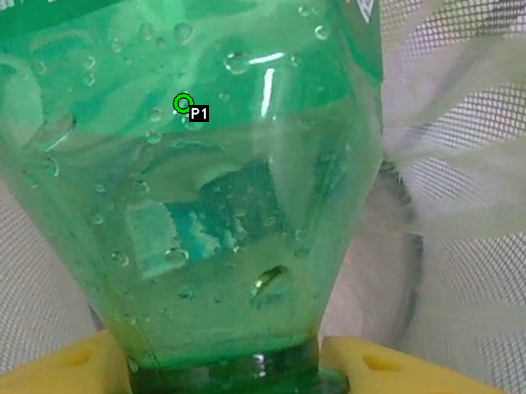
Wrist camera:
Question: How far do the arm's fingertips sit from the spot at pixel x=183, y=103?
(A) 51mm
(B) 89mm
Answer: (A) 51mm

